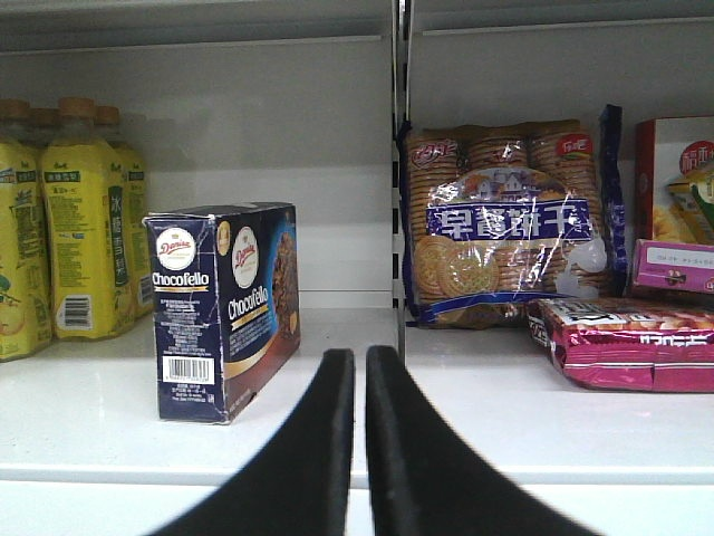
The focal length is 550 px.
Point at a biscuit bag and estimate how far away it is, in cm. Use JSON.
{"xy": [504, 228], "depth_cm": 48.3}
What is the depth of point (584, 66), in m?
0.538
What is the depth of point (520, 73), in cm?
54.4
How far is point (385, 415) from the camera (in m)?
0.088
